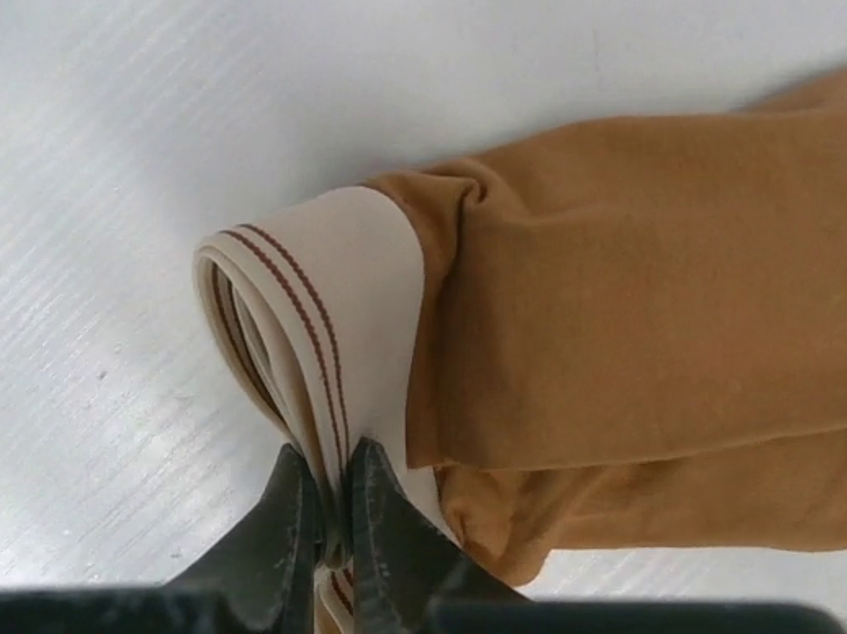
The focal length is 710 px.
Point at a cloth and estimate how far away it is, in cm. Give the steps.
Position in the image: (682, 329)
Edge pixels: (609, 120), (702, 544)
Size in the image = sqrt((702 - 609)**2 + (544 - 120)**2) = 434 px
Actual size ~ 9.7 cm
Depth = focal length * actual size / size in the image = 710 * 9.7 / 434 = 15.9 cm
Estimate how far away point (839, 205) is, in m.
0.145
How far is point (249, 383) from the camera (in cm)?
14.5
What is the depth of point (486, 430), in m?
0.153
